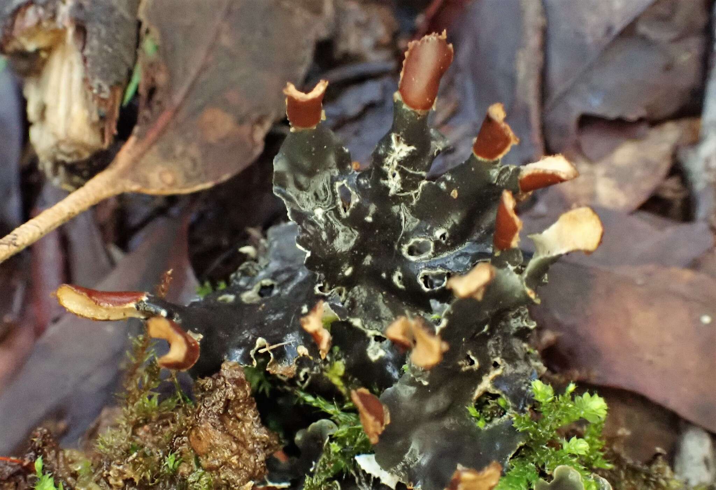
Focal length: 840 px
**Question:** For a two-finger grasp, how wide is the dry brown leaf at (x=629, y=168)?
**Answer:** 7 mm

**Question:** Need to know the nearer one: the dry brown leaf at (x=629, y=168) or the upright lichen lobe tip at (x=424, y=70).
a: the dry brown leaf b: the upright lichen lobe tip
**Answer:** b

**Question:** Measure the straight-line distance from the dry brown leaf at (x=629, y=168) to the upright lichen lobe tip at (x=424, y=70).
a: 62 mm b: 31 mm
**Answer:** b

